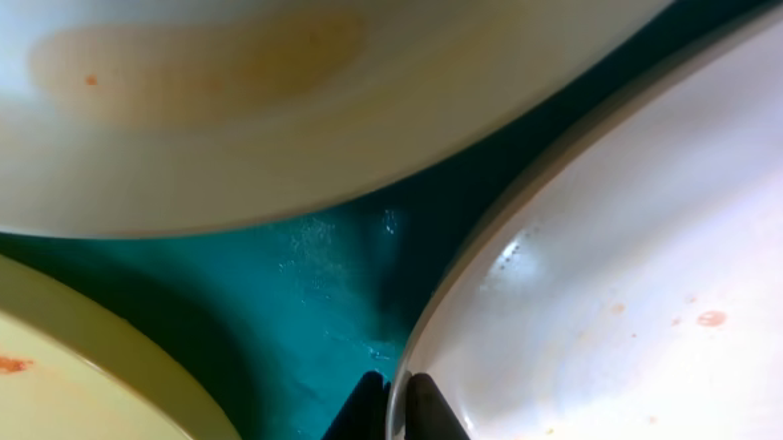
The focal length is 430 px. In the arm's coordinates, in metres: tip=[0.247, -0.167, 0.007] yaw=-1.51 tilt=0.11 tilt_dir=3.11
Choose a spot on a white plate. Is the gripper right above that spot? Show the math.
White plate: at (614, 343)
Going straight down, the gripper lands at: (394, 345)
Gap right in the picture ≈ 0.054 m
Gap up in the picture ≈ 0.002 m
Picture right, in the arm's axes = (cos(yaw), sin(yaw)) = (cos(-1.51), sin(-1.51)) = (0.061, -0.998)
Picture up, in the arm's axes = (-sin(yaw), cos(yaw)) = (0.998, 0.061)
Move = gap right × picture right + gap up × picture up = 0.054 × (0.061, -0.998) + 0.002 × (0.998, 0.061) = (0.005, -0.054) m
Target = tip + move = (0.247, -0.167) + (0.005, -0.054) = (0.252, -0.221) m
Length of the move = √(0.005² + (-0.054)²) = 0.054 m
Lined up (within 0.02 m)? 0.054 ≥ 0.02, so no
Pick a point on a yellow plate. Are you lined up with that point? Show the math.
Yellow plate: at (92, 410)
Going straight down, the gripper lands at: (394, 345)
Gap right in the picture ≈ -0.080 m
Gap up in the picture ≈ -0.019 m
Picture right, in the arm's axes = (cos(yaw), sin(yaw)) = (cos(-1.51), sin(-1.51)) = (0.061, -0.998)
Picture up, in the arm's axes = (-sin(yaw), cos(yaw)) = (0.998, 0.061)
Move = gap right × picture right + gap up × picture up = -0.080 × (0.061, -0.998) + (-0.019) × (0.998, 0.061) = (-0.024, 0.079) m
Target = tip + move = (0.247, -0.167) + (-0.024, 0.079) = (0.223, -0.088) m
Length of the move = √((-0.024)² + 0.079²) = 0.083 m
Lined up (within 0.02 m)? 0.083 ≥ 0.02, so no
